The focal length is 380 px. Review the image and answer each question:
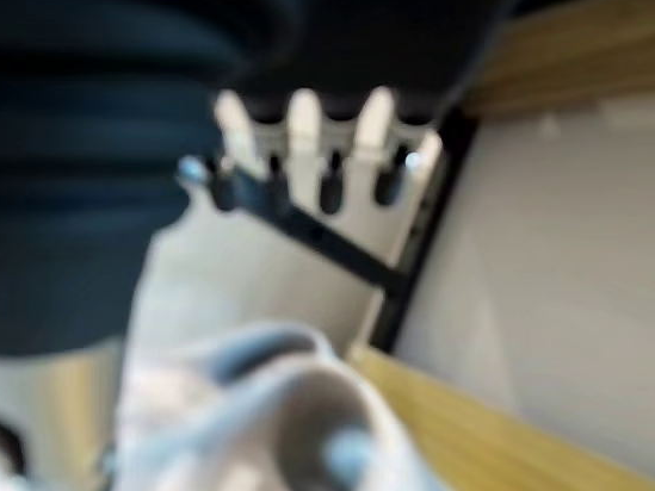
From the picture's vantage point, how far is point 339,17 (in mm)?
69

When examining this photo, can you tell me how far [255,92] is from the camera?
84 millimetres

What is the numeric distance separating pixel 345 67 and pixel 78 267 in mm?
62

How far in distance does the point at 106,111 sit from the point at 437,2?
55mm

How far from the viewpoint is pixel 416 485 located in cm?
10.8

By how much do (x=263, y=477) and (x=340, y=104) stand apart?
127 millimetres

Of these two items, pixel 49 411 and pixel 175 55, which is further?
pixel 49 411

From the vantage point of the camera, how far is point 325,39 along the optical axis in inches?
2.87

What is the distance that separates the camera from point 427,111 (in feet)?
0.325

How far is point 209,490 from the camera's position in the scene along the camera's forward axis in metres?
0.122

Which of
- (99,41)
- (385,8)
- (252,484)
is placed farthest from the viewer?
(252,484)

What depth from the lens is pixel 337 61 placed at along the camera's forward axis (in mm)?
78

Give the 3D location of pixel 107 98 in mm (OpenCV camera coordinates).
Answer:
(-29, -19, 50)

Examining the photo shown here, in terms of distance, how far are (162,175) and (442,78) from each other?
0.060 meters

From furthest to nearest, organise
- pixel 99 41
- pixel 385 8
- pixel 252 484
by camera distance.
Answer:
1. pixel 252 484
2. pixel 385 8
3. pixel 99 41

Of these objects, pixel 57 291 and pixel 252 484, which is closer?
pixel 57 291

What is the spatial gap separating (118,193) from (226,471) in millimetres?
111

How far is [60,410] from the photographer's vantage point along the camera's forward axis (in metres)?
0.076

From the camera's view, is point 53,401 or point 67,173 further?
point 53,401

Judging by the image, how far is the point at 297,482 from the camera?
13.1cm

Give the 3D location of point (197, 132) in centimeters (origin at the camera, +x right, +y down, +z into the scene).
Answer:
(-2.2, -1.9, 6.3)

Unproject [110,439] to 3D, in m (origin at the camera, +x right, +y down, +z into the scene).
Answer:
(-0.057, 0.051, 0.095)
